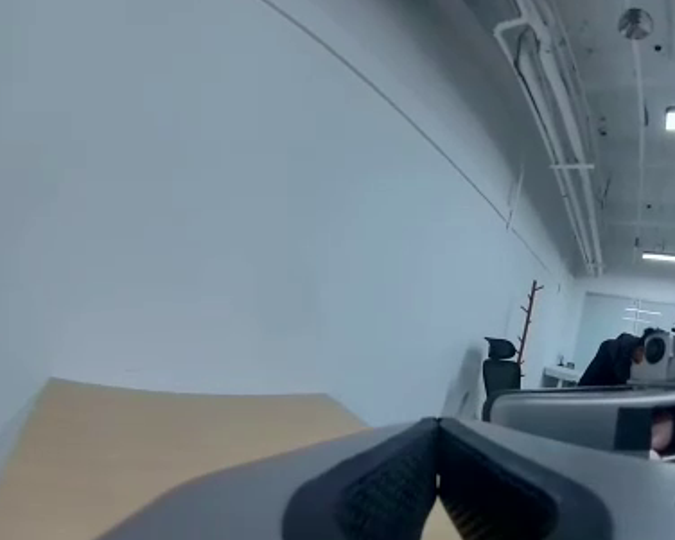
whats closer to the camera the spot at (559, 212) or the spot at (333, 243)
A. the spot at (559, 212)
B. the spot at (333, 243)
B

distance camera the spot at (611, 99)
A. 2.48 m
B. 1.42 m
B

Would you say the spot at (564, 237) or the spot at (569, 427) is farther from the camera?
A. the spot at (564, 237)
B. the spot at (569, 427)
A

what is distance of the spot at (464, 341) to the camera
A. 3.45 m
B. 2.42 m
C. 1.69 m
C

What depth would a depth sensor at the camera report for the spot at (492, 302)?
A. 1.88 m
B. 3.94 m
A

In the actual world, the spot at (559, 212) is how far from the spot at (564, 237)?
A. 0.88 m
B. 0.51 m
B

